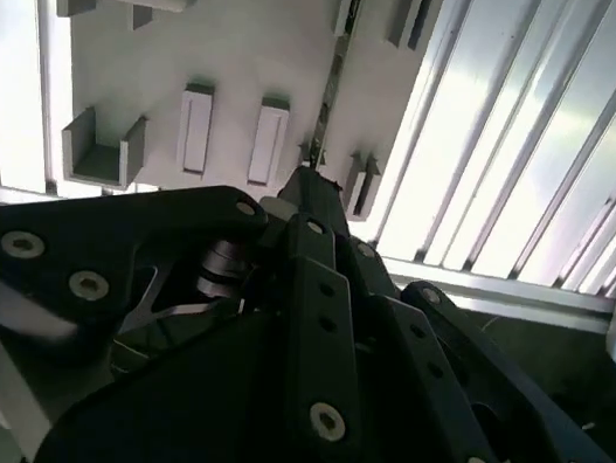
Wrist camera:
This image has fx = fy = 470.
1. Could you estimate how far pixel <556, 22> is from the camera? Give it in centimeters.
27.9 centimeters.
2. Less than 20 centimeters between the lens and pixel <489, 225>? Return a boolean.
False
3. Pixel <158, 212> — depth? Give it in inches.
3.8 inches.
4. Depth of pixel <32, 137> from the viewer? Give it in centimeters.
30.0 centimeters.
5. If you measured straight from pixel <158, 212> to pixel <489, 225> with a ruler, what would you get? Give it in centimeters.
30.7 centimeters.
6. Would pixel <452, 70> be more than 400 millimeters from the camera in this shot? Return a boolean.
False
